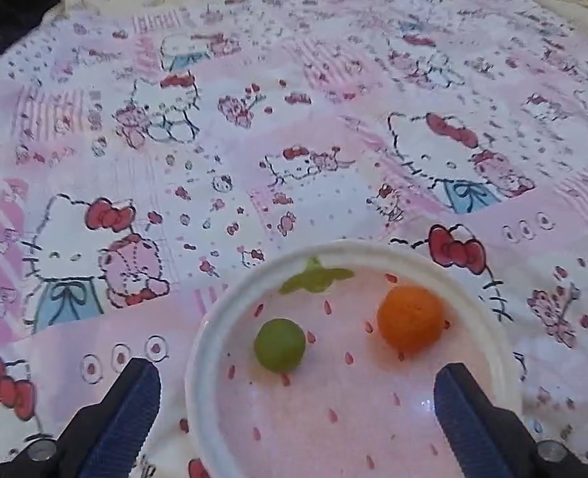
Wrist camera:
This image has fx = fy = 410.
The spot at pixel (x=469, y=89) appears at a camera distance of 436 millimetres.
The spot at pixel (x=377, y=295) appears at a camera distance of 277 millimetres.
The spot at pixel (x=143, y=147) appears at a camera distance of 356 millimetres.
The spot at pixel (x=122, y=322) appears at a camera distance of 240 millimetres.
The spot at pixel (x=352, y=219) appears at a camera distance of 304 millimetres.
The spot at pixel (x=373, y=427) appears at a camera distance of 225 millimetres.
